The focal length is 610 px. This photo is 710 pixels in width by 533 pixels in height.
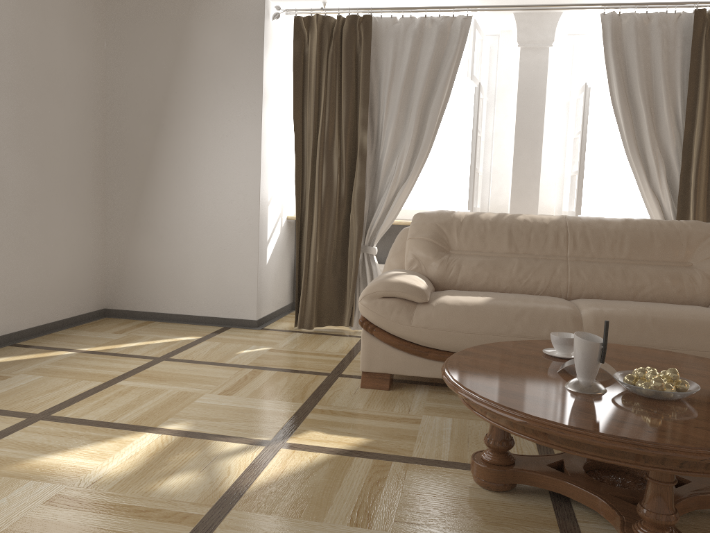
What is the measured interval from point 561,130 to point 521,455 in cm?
343

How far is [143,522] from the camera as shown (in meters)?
1.71

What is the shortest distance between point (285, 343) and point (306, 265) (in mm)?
644

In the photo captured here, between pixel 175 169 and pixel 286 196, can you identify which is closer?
pixel 175 169

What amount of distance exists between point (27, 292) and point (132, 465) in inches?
86.9

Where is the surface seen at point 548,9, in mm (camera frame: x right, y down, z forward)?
(1259, -1675, 4009)

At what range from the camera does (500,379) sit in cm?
187

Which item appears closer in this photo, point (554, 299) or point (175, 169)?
point (554, 299)

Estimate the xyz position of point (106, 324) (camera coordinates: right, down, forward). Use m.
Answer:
(-1.75, 0.41, 4.34)

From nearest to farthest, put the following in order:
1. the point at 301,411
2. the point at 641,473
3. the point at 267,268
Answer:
the point at 641,473 → the point at 301,411 → the point at 267,268

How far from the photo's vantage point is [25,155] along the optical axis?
3.71 meters

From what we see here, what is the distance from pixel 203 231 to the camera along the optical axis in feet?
14.5

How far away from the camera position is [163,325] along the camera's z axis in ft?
14.4

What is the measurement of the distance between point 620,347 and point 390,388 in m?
1.14

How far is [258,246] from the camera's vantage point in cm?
435

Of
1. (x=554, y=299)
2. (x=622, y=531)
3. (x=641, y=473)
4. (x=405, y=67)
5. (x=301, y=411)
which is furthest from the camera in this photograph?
(x=405, y=67)

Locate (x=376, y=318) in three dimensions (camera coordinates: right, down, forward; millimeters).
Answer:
(103, 250, 2982)

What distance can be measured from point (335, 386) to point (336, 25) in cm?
252

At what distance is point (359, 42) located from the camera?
4218 millimetres

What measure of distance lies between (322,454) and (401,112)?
8.90 feet

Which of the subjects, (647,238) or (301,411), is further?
(647,238)

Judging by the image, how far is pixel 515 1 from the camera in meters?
4.09

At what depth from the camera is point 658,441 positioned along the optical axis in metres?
1.41
